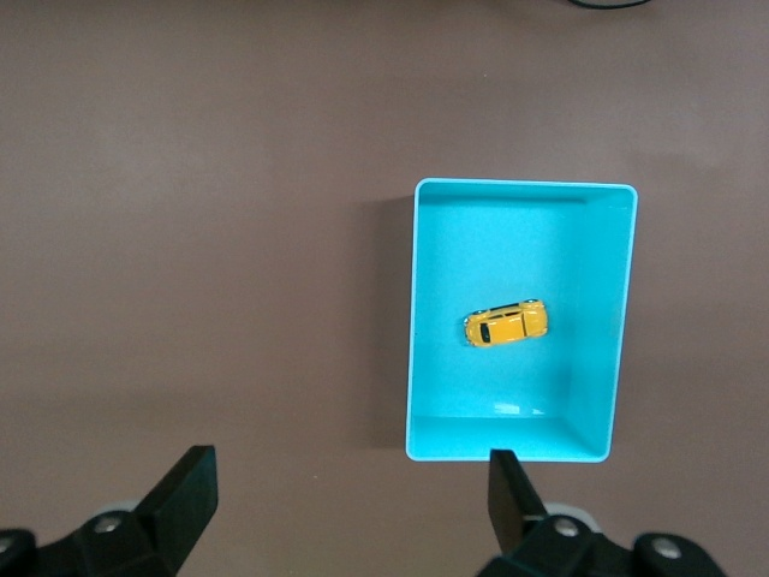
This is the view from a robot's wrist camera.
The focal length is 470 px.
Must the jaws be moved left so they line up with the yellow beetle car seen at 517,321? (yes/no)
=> no
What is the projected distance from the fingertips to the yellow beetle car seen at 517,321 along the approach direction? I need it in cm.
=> About 40.9 cm along the axis.
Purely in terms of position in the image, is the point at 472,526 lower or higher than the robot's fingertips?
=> In the image, the point at 472,526 appears lower than the robot's fingertips.
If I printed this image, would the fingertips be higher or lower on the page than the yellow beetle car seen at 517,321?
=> In the image, the fingertips appear lower than the yellow beetle car seen at 517,321.
